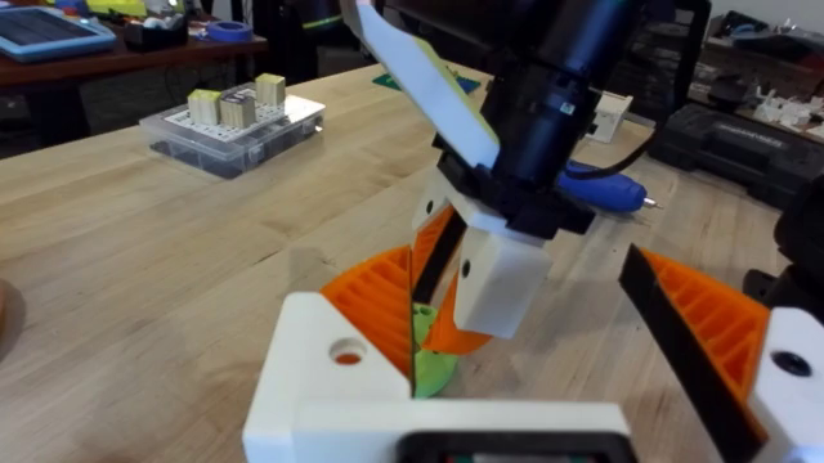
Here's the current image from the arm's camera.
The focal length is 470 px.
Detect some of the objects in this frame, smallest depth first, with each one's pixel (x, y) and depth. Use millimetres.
1. white plastic part: [789, 408], 78 mm
2. white plastic part: [376, 365], 85 mm
3. white plastic part: [411, 61], 213 mm
4. white plastic part: [500, 277], 229 mm
5. clear plastic organizer box: [222, 151], 524 mm
6. wooden block: [238, 111], 545 mm
7. wooden block: [202, 104], 547 mm
8. blue screwdriver: [616, 192], 565 mm
9. wooden block: [271, 90], 602 mm
10. black tool case: [771, 162], 658 mm
11. white plastic part: [612, 109], 777 mm
12. blue tablet: [32, 34], 1034 mm
13. blue tape roll: [218, 30], 1353 mm

